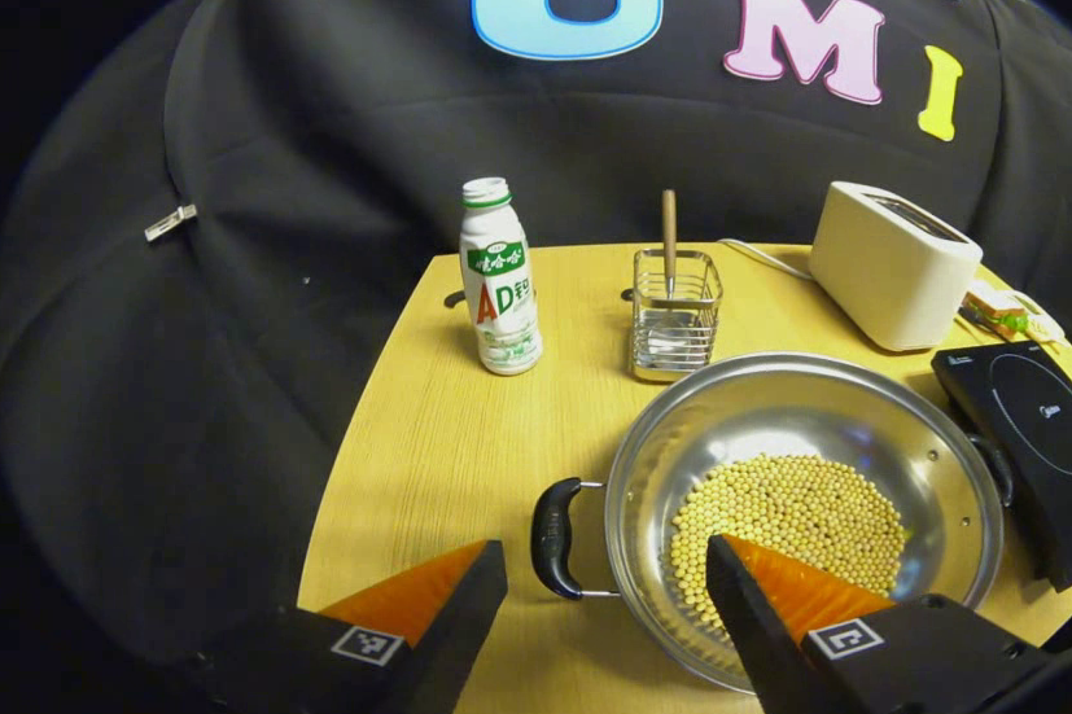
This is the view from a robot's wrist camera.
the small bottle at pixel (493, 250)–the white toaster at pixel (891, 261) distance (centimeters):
42.6
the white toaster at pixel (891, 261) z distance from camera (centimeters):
37.8
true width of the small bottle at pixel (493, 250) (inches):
2.2
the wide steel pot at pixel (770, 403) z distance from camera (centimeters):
29.1
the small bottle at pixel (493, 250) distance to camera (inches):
12.1
